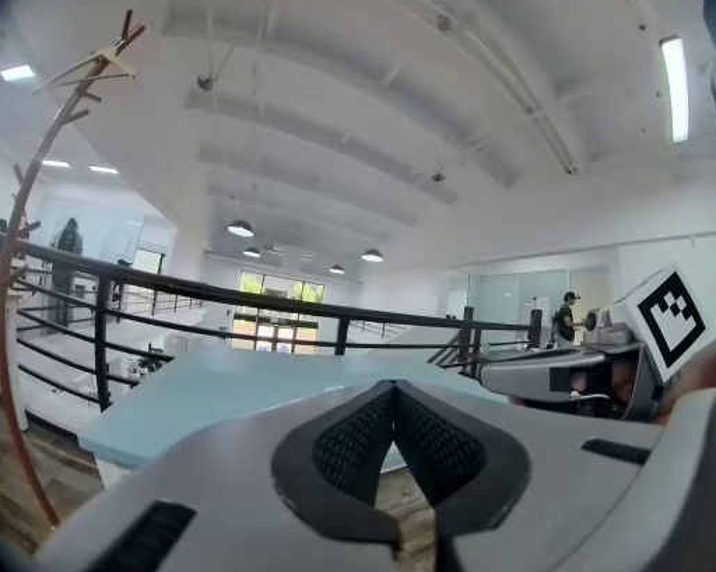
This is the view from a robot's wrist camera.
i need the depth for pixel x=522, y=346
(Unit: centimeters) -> Its depth is about 245.0 cm.
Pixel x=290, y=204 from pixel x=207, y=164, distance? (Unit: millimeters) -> roughly 2325 mm
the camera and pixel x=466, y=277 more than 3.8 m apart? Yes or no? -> yes
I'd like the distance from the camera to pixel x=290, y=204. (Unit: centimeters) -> It's roughly 561.1 cm from the lens.
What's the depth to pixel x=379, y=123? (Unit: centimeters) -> Estimated at 289.5 cm.
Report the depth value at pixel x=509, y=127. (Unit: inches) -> It's 83.2 in away.
